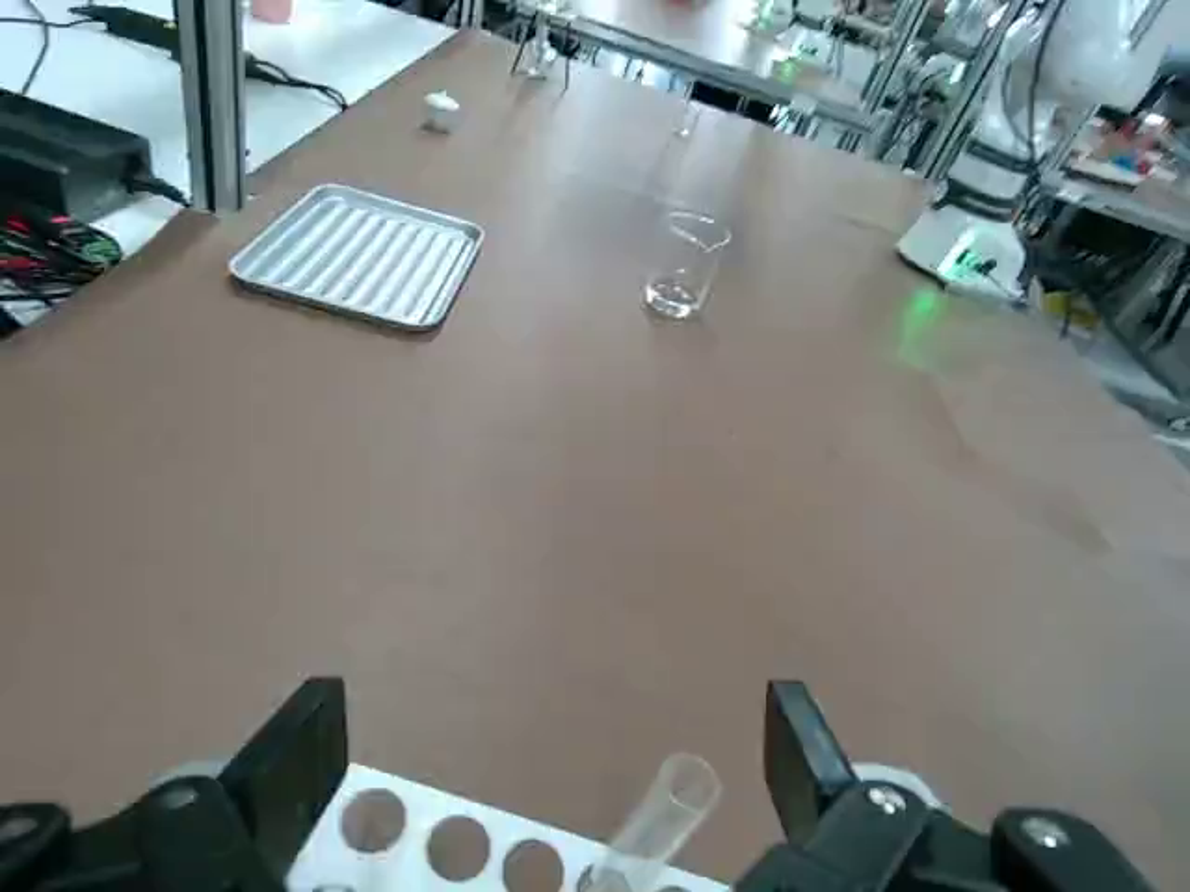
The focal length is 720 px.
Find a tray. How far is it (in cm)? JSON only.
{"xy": [354, 251], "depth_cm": 75.0}
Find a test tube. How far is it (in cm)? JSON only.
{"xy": [679, 800], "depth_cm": 23.5}
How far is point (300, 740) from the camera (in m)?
0.12
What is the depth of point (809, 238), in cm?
119.0
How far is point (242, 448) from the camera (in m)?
0.51
